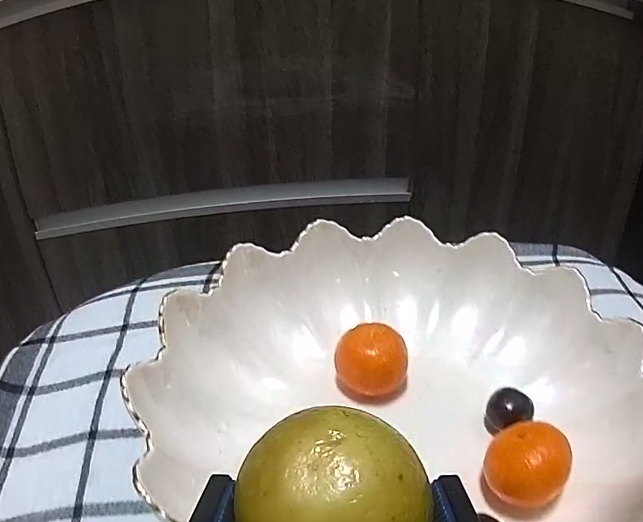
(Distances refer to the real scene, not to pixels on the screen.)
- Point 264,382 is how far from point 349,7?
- Close to 52.4 centimeters.
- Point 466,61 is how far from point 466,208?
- Close to 24.2 centimeters.
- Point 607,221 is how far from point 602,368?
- Close to 67.7 centimeters.
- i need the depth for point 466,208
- Maybe 78.2 centimeters.
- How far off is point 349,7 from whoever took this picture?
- 60.6 centimeters or so.
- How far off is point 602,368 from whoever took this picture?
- That's 25.8 centimeters.
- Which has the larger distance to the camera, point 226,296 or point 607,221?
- Point 607,221 is the more distant one.
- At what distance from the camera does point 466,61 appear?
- It's about 65.6 centimeters away.
